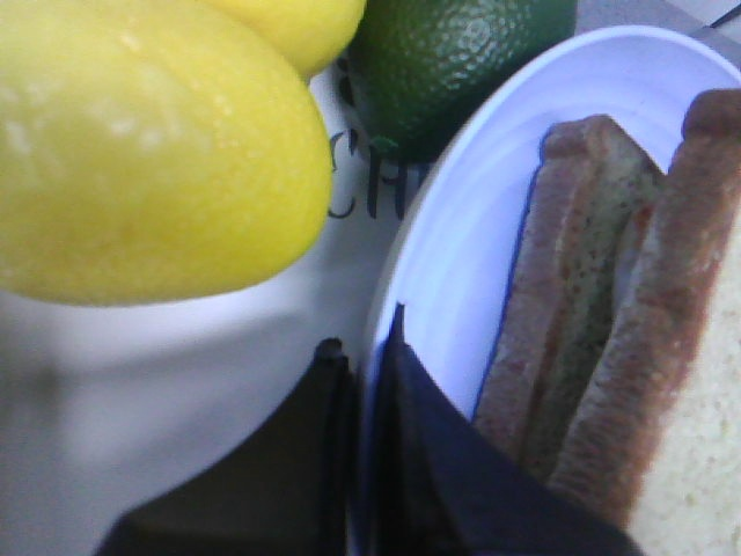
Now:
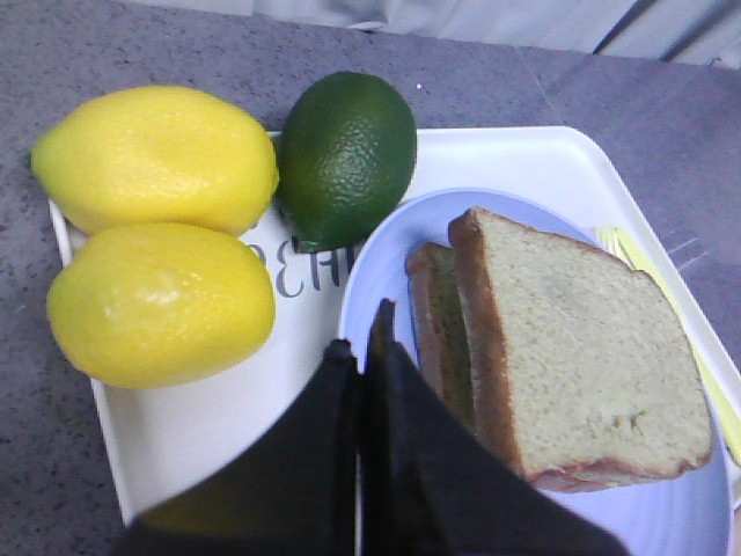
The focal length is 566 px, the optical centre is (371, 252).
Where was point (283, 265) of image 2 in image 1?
hidden
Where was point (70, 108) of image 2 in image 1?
out of view
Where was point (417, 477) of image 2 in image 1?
on the gripper
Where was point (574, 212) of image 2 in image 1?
hidden
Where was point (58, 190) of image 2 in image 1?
out of view
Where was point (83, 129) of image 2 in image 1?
out of view
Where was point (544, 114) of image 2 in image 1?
hidden
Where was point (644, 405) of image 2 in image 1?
out of view
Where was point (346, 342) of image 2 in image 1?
on the gripper
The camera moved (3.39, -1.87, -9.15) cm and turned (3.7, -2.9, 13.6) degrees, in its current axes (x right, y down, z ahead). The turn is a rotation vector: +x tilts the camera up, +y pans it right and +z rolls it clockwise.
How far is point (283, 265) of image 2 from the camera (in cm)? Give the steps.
In image 1: hidden, so can't triangulate
Depth by eye ≈ 26.9 cm
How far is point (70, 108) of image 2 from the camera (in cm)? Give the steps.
In image 1: out of view, so can't triangulate
Depth by eye ≈ 25.9 cm
